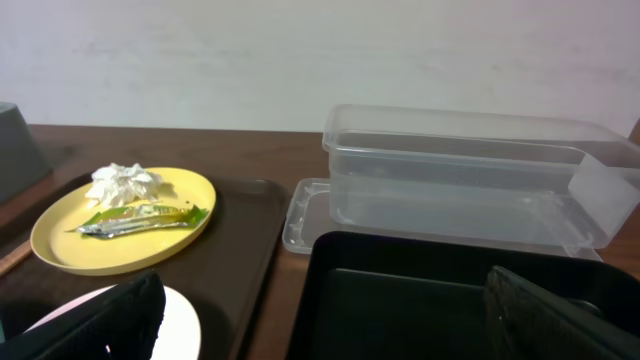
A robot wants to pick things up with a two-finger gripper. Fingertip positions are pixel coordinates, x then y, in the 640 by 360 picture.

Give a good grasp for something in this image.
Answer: [[38, 293], [117, 243]]

